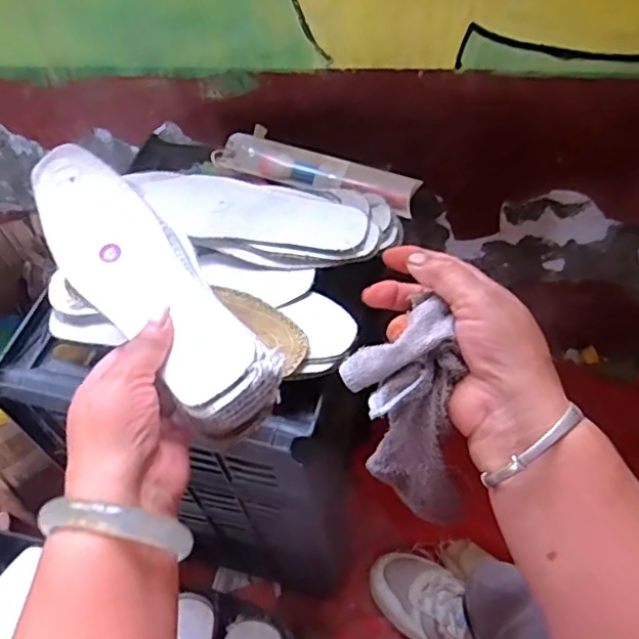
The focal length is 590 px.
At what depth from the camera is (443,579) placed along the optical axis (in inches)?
29.66

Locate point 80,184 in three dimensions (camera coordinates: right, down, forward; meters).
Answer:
(-0.166, -0.094, 0.414)

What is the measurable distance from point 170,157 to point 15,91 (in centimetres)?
26.1

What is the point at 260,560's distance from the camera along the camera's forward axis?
82.0 cm

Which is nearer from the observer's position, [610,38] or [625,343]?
[610,38]

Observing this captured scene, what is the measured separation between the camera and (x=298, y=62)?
672 mm

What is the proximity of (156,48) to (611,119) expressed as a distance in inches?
21.01

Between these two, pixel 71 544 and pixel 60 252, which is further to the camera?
pixel 60 252

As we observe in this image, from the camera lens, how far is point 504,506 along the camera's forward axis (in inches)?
12.51

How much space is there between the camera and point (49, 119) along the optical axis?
2.577 ft

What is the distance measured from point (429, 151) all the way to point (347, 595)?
59.6 cm

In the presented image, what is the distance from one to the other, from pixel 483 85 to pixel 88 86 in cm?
48.1

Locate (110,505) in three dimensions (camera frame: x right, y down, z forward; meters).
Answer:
(-0.101, 0.089, 0.286)

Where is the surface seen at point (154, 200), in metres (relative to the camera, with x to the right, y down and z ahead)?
(-0.146, -0.105, 0.523)

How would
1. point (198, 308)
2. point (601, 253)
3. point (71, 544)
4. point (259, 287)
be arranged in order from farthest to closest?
point (601, 253) > point (259, 287) > point (198, 308) > point (71, 544)

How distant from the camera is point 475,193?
0.79 meters

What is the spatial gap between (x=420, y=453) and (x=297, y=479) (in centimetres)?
49.9

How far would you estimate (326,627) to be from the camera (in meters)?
0.78

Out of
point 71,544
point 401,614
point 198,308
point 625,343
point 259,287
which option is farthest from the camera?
point 625,343

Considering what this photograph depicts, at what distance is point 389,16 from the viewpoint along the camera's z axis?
24.78 inches

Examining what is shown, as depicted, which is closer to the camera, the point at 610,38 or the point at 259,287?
the point at 259,287

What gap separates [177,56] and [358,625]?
749 mm

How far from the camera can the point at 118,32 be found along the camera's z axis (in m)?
0.68
